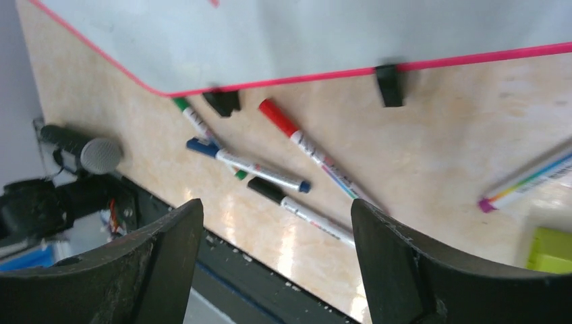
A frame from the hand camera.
gap between jaw tips and the white marker at <201, 146> in centimeters? 17.4 cm
gap between jaw tips and the rainbow pen at <554, 167> in centimeters? 14.7 cm
